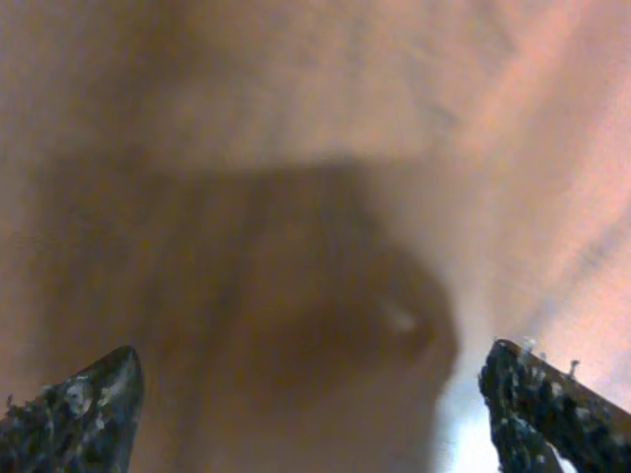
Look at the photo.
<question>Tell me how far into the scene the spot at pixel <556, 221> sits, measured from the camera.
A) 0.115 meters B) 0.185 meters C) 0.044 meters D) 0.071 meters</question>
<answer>A</answer>
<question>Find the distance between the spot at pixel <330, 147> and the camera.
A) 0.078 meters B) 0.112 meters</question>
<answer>B</answer>
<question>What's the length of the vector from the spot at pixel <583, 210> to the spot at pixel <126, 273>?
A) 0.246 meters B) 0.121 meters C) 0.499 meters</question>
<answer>B</answer>
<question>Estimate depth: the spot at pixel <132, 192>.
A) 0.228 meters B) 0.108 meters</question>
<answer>B</answer>
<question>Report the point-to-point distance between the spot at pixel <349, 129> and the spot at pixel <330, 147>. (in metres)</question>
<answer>0.007 meters.</answer>
